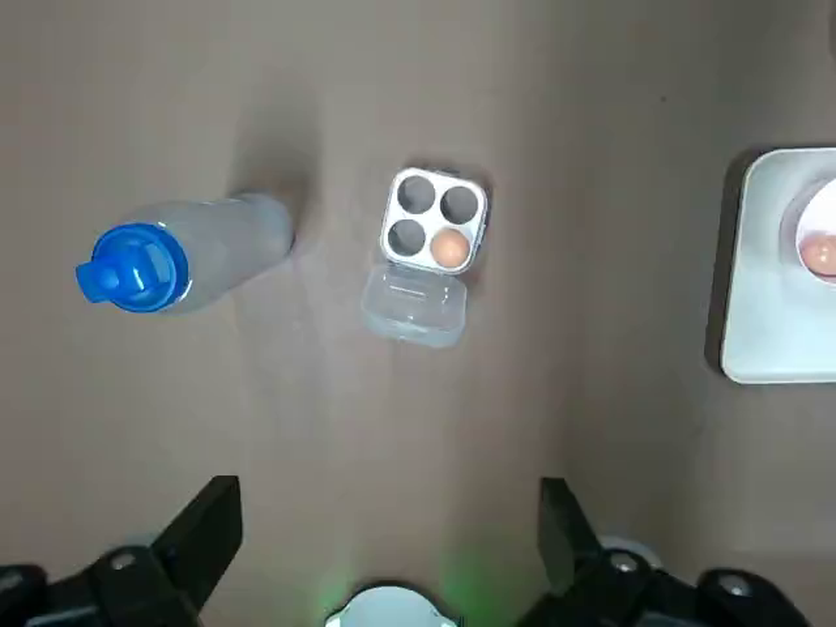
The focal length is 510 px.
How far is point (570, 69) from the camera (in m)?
0.53
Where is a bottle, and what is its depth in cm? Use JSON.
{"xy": [175, 255], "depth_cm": 35.8}
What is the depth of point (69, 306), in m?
0.62
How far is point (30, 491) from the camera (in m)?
0.69
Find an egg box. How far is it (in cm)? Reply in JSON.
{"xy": [431, 203], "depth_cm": 55.8}
